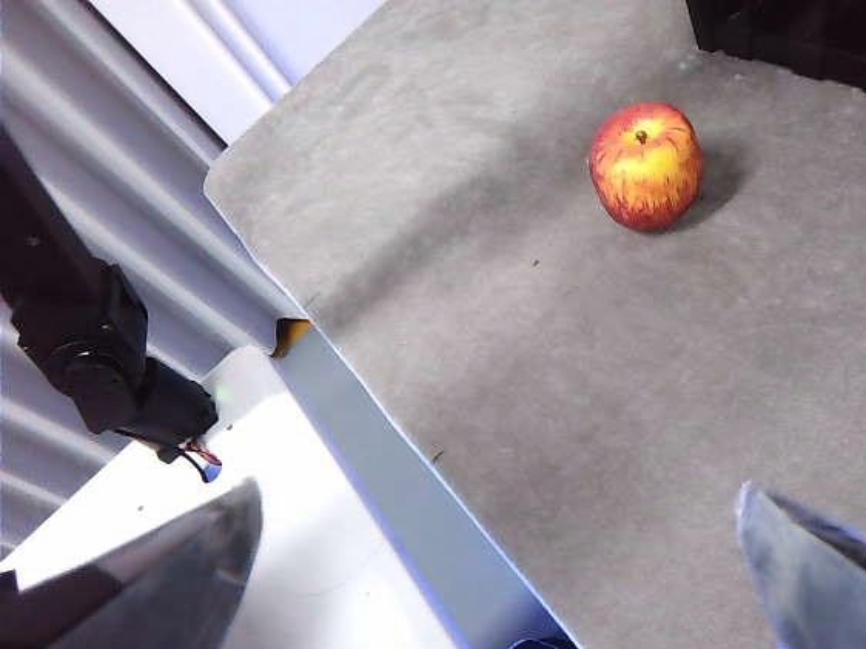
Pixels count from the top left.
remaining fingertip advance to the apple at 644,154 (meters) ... 0.324
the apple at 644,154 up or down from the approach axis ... up
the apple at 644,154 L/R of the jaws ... right
